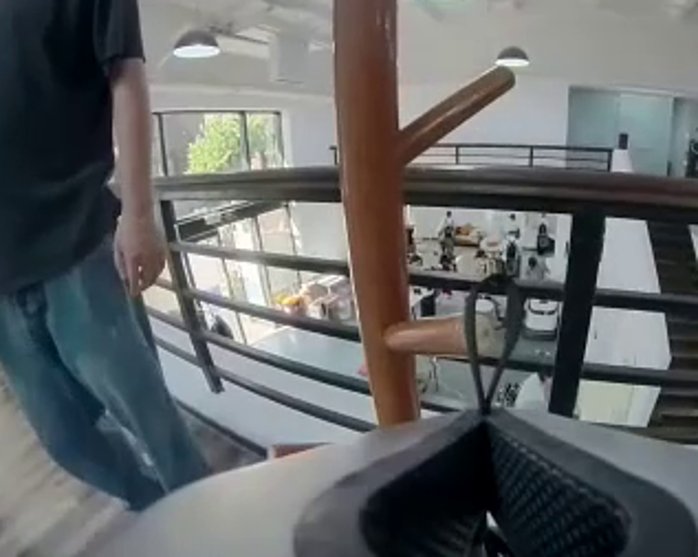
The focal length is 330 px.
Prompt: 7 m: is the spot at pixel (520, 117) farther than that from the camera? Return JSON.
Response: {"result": false}

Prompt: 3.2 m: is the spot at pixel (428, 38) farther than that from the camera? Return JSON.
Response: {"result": true}

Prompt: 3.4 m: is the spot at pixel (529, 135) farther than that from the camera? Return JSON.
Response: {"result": true}

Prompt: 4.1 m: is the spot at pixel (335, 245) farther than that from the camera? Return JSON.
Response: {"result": true}

